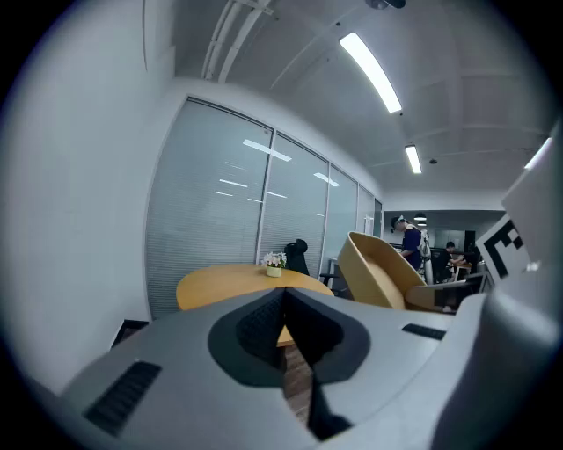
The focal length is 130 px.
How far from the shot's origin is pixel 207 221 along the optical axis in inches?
43.23

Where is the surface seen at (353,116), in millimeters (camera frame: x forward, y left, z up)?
(1887, -1313, 2055)

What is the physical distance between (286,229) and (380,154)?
3.29 meters

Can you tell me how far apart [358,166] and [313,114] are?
1560 millimetres

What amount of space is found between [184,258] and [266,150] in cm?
138.2

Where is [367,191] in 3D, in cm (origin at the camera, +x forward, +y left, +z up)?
(289.9, -208.0, 86.7)

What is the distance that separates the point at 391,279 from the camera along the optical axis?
18.7 centimetres

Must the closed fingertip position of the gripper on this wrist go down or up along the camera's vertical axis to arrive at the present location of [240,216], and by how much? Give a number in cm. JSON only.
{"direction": "up", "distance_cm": 14.8}

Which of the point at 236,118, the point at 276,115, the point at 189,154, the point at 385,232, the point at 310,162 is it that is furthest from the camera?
the point at 385,232

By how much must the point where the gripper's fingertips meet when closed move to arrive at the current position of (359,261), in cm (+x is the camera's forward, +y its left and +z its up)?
(3.5, -8.4, 1.1)

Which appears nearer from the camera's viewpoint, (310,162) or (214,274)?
(214,274)

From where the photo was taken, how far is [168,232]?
0.91m

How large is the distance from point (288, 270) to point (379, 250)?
1.10 meters

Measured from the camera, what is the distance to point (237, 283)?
78.9cm

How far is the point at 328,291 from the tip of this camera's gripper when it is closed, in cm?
87.2

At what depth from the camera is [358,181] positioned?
101.44 inches

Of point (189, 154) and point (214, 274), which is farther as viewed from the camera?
point (189, 154)

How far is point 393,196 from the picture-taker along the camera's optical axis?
3517mm

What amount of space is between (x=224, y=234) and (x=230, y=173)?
0.59 metres

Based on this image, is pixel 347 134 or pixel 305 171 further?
pixel 347 134

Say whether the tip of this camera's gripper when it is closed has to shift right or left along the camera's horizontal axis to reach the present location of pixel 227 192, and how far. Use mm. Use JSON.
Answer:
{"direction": "left", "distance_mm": 533}

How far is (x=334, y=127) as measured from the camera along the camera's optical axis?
2.09 meters

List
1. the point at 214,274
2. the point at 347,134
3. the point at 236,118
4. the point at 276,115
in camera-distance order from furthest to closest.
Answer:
the point at 347,134, the point at 276,115, the point at 236,118, the point at 214,274

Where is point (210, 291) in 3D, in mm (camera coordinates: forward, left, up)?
(619, 385, -350)

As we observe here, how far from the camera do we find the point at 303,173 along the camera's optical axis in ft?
5.60

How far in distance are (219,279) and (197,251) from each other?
0.44 m

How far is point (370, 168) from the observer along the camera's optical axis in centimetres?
305.9
